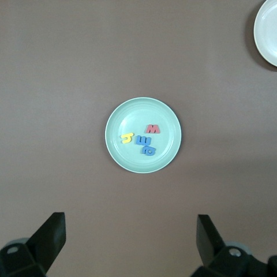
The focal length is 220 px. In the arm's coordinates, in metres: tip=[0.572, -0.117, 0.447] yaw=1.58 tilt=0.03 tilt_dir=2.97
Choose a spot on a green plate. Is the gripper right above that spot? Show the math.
Green plate: pixel (126, 158)
Going straight down, the gripper lands at: (141, 154)
Gap right in the picture ≈ -0.041 m
Gap up in the picture ≈ -0.012 m
Picture right, in the arm's axes = (cos(yaw), sin(yaw)) = (cos(1.58), sin(1.58)) = (-0.009, 1.000)
Picture up, in the arm's axes = (-sin(yaw), cos(yaw)) = (-1.000, -0.009)
Move = gap right × picture right + gap up × picture up = -0.041 × (-0.009, 1.000) + (-0.012) × (-1.000, -0.009) = (0.012, -0.041) m
Target = tip + move = (0.572, -0.117) + (0.012, -0.041) = (0.584, -0.158) m
Length of the move = √(0.012² + (-0.041)²) = 0.043 m
Lined up (within 0.02 m)? 0.043 ≥ 0.02, so no
